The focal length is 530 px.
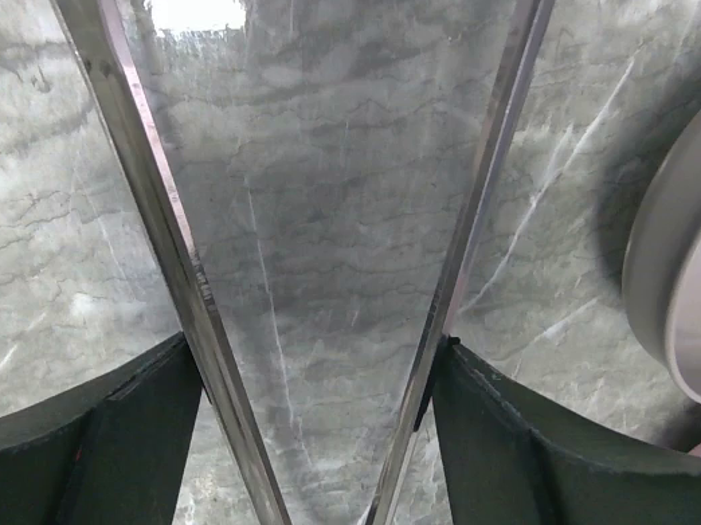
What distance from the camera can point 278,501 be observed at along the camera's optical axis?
7.05 inches

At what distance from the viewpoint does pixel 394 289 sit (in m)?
0.165

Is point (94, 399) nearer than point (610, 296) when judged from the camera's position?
Yes

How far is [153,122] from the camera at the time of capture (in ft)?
0.452

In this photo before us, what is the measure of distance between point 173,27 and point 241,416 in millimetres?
107

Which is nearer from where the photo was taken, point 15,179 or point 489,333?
point 15,179

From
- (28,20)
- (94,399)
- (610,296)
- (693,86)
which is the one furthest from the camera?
(610,296)

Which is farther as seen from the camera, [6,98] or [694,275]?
[694,275]

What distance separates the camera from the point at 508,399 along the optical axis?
0.312 feet

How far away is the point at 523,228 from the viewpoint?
6.32 inches

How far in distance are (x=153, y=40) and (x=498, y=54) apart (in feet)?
0.290

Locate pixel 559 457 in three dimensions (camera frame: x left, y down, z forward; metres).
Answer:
(-0.027, 0.025, 0.067)

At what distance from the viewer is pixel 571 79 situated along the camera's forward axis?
0.144 m

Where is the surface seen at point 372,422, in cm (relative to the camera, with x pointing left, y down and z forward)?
(-0.8, 5.7, 18.5)

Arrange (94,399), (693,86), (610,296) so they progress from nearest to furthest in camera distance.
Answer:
(94,399), (693,86), (610,296)

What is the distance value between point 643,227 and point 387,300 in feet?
0.240

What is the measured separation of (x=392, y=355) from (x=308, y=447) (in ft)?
0.158

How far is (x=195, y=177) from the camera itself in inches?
5.73

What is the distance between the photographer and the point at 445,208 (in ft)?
0.511

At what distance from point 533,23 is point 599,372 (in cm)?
11.9

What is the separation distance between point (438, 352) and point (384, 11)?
88 mm

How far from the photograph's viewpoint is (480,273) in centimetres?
16.5

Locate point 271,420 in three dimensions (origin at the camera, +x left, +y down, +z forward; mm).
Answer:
(27, 55, 181)
